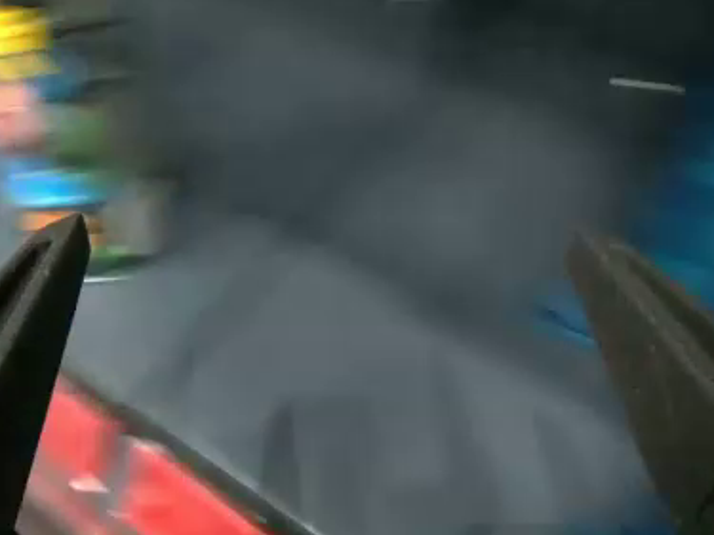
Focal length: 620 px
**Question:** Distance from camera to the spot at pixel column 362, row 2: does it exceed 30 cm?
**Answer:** yep

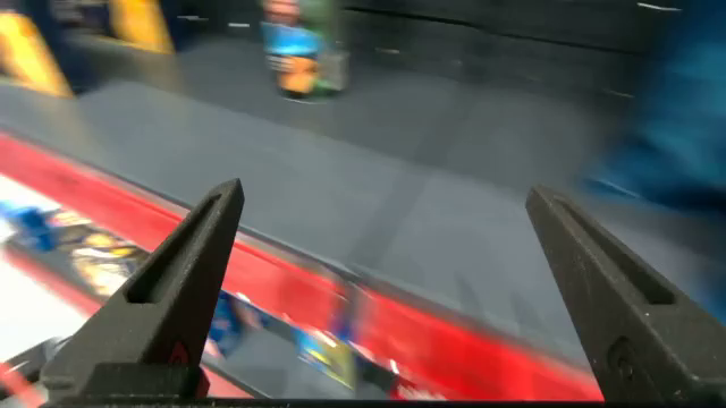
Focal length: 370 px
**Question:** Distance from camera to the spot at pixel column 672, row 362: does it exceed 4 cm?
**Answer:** yep

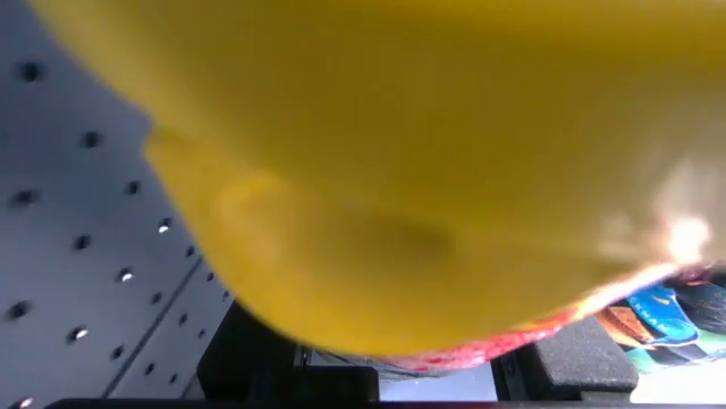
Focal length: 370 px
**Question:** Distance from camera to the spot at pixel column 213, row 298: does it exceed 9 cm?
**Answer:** yep

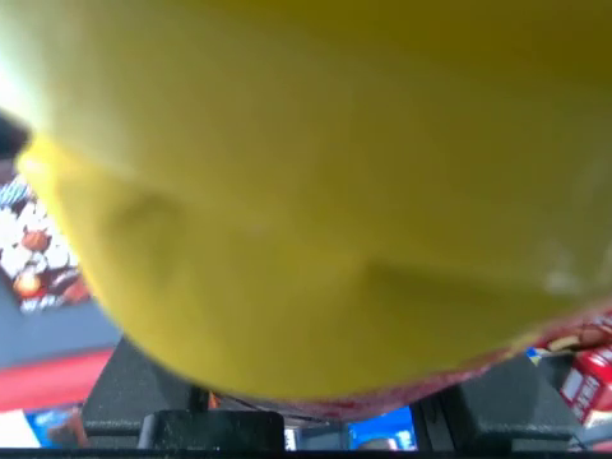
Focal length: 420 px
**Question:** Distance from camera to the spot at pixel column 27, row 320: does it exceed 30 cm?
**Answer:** yep

